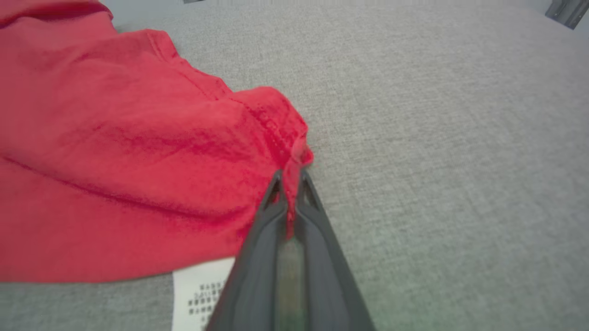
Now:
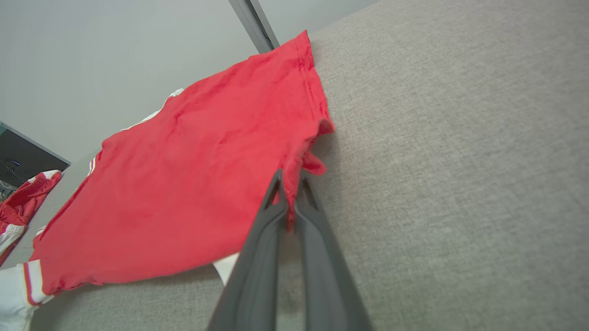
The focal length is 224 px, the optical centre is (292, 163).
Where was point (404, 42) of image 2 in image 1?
[332, 17]
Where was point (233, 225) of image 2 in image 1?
[43, 193]
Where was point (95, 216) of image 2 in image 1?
out of view
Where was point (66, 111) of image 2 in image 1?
out of view
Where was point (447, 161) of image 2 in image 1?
[348, 141]
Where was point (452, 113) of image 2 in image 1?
[363, 92]
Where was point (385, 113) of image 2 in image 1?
[294, 80]
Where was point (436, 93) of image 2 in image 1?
[352, 70]
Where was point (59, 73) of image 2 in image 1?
out of view
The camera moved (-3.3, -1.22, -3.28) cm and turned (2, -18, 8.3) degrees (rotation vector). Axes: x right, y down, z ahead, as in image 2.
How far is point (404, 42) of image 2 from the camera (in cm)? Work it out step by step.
Match in image 1: (332, 17)
Lens distortion: small
With the camera's turn undone = (332, 17) rotated by (-2, 18, -8.3) degrees = (385, 5)
Shift in y = 5 - 42 = -37 px
Pixels from centre = 5 - 163 = -158 px
Depth = (focal length · move down - pixels from centre · move ahead) / shift = (224 · (-1.22) - (-158) · (-3.28)) / (-37) = (-273.28 - 518.24) / (-37) = -791.52 / (-37) = 21.4 cm
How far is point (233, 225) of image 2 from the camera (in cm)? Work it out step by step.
Match in image 1: (43, 193)
Lens distortion: too large to triangulate
Estimated depth ≈ 15.9 cm
